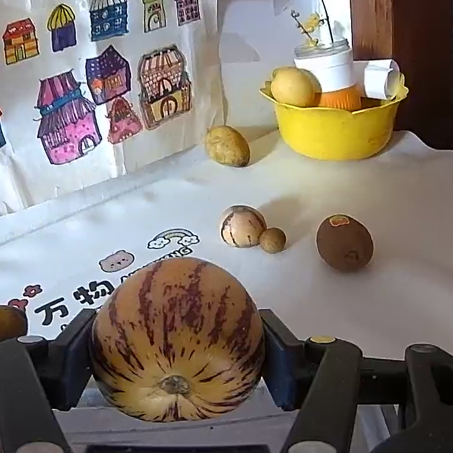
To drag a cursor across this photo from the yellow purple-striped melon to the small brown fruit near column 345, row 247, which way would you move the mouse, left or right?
Right.
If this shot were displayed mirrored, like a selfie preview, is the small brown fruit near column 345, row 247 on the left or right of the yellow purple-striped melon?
Left.
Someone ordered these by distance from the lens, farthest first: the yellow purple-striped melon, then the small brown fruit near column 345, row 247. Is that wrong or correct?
Wrong.
